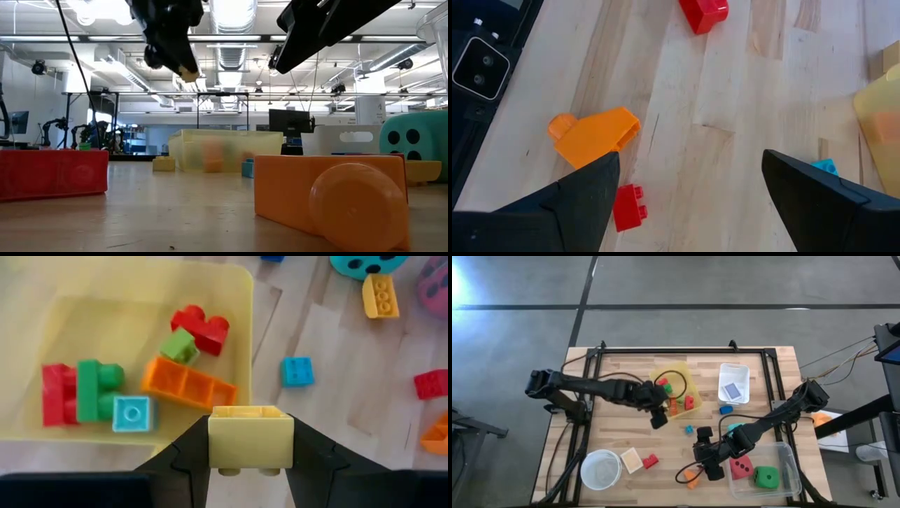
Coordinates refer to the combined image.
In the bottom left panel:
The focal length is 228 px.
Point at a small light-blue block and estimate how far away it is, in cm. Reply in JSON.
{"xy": [131, 413], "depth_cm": 21.7}
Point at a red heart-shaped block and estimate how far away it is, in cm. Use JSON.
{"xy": [202, 327], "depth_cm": 25.5}
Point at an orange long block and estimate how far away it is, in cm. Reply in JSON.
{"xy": [188, 384], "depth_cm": 23.5}
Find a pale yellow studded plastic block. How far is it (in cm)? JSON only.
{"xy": [250, 436], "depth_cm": 8.4}
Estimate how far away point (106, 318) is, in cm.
28.4
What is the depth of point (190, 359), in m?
0.25
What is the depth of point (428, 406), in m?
0.29
